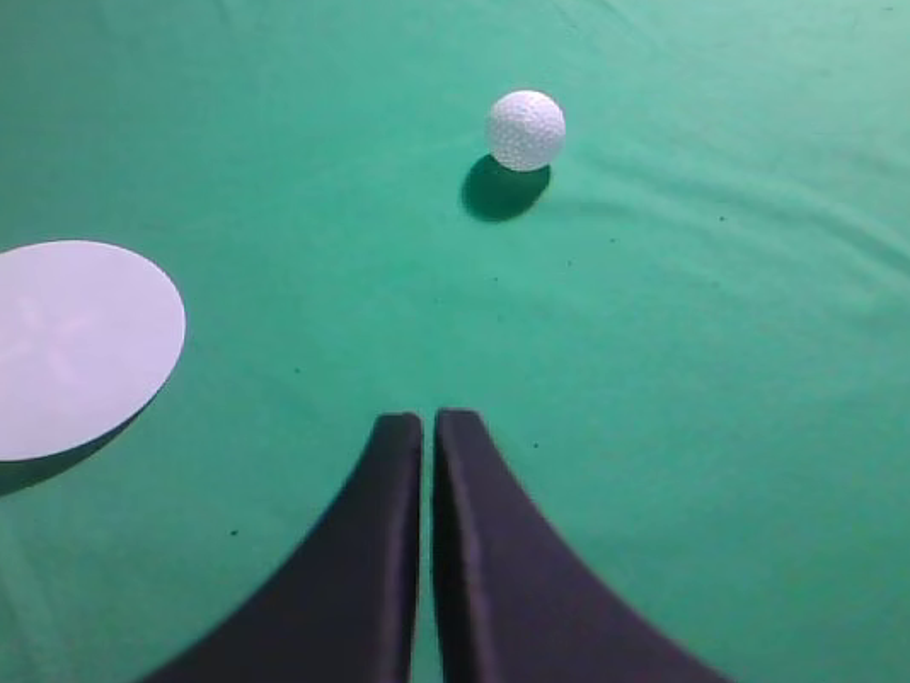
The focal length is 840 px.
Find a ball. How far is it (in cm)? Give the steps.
Pixel: (527, 130)
Edge pixels: (526, 91), (526, 171)
Apparent span = 171 - 91 = 80 px
Actual span ≈ 3.8 cm
Distance = focal length · actual span / apparent span = 840 · 3.8 / 80 = 39.9 cm
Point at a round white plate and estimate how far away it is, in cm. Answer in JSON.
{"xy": [53, 339], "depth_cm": 36.6}
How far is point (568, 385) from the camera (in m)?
0.34
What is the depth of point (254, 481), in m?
0.32
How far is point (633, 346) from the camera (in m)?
0.35
